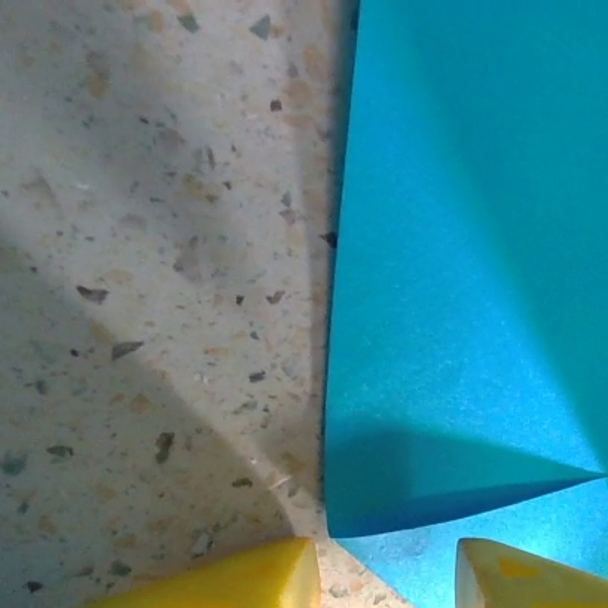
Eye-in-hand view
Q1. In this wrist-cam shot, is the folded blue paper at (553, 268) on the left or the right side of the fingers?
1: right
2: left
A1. 1

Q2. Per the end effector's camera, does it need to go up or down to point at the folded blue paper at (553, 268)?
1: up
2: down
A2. 1

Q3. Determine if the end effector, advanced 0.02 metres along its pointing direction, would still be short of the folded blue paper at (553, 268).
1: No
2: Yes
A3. 2

